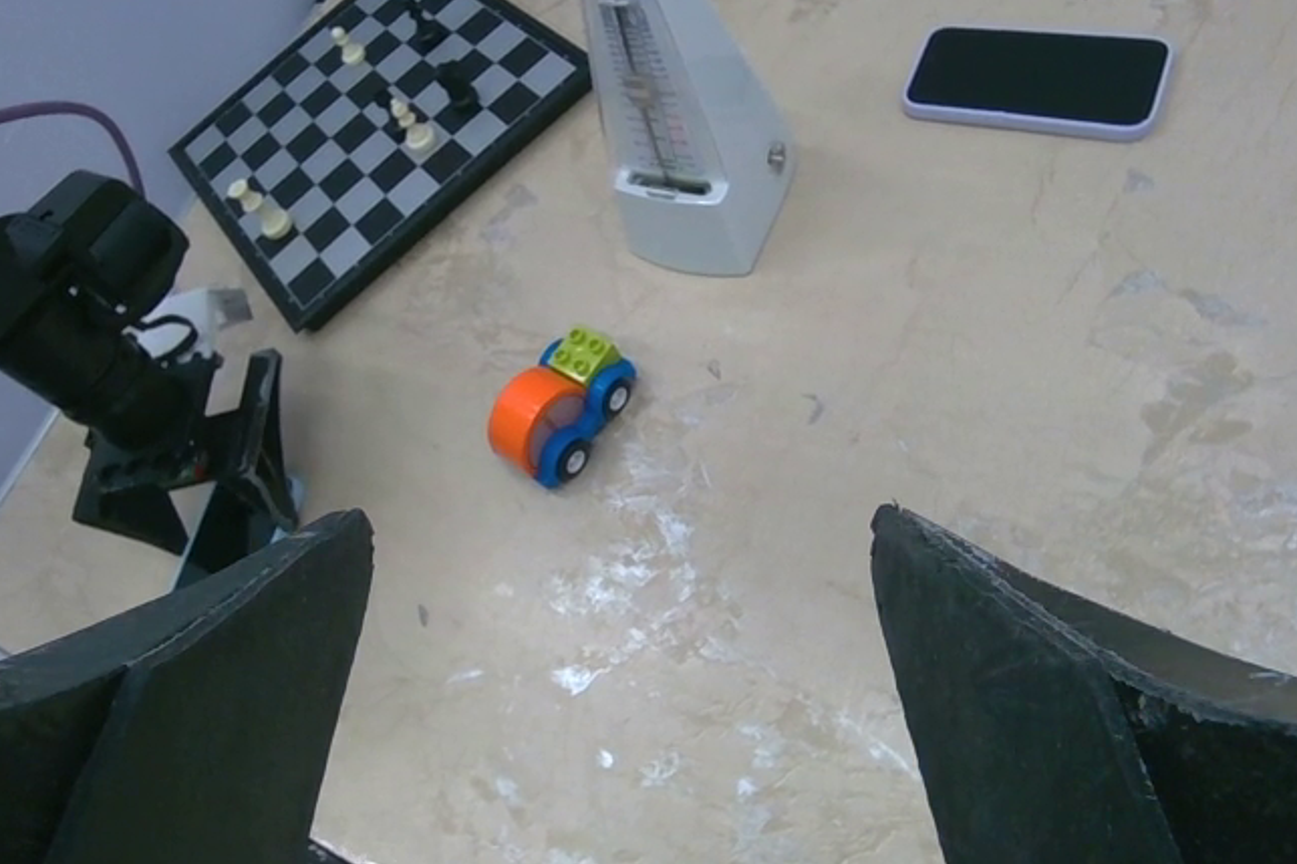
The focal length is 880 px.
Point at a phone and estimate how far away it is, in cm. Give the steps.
Pixel: (1048, 81)
Opposite edges: (912, 74), (1162, 90)
Size in pixels = sqrt((1162 - 912)**2 + (90 - 74)**2) = 251 px
Real size ~ 14.8 cm
Depth = focal length * real size / size in pixels = 880 * 14.8 / 251 = 51.9 cm
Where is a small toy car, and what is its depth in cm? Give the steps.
Pixel: (560, 399)
Opposite edges: (519, 466), (605, 337)
Size in pixels = sqrt((605 - 519)**2 + (466 - 337)**2) = 155 px
Real size ~ 9.5 cm
Depth = focal length * real size / size in pixels = 880 * 9.5 / 155 = 53.9 cm
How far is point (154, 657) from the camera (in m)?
0.09
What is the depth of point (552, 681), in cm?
49.7
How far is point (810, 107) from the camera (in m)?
0.62
